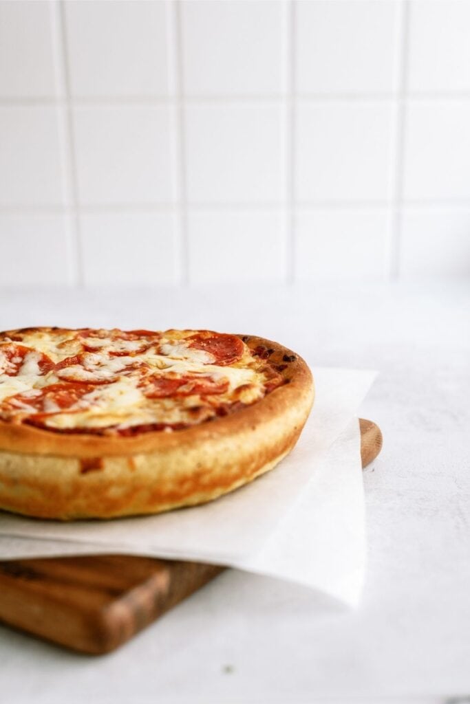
Given the point at (396, 460) and the point at (152, 468), return the one closer to the camera. The point at (152, 468).
Work out how far the pepperoni slice at (182, 386) is from the camera's viewpoint. No need to be exact. 24 inches.
How far is the point at (396, 460) located from the pepperoni slice at (182, 386)? No need to be exact. 5 inches.
The point at (25, 534) — depth? No need to be exact. 22 inches.
Tell me the distance between the camera and the point at (73, 493). No need to be exact. 22 inches.
What's the as-the-crow-flies distance from the point at (73, 493) to the point at (25, 534)? No need to be exact. 1 inch.
